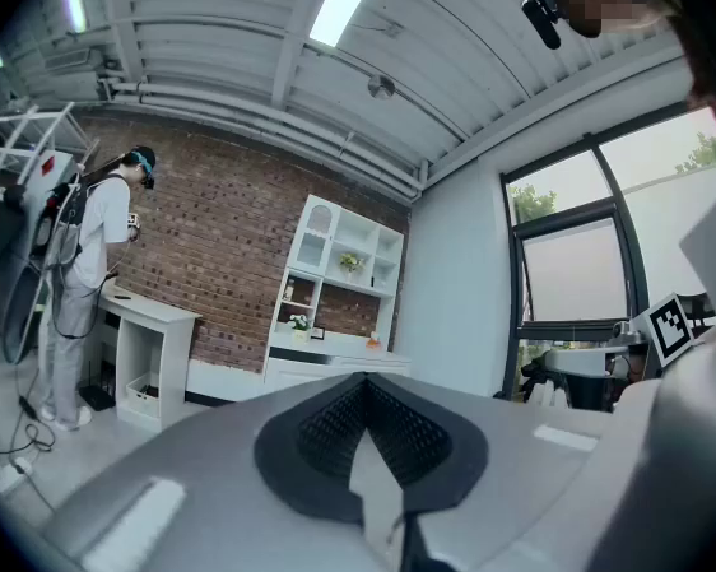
estimated depth of the point at (322, 278) ... 1.5 meters
farther from viewpoint the desk at (340, 359) vs the point at (236, 261) ... the point at (236, 261)
the point at (366, 207) depth value ... 2.1 meters
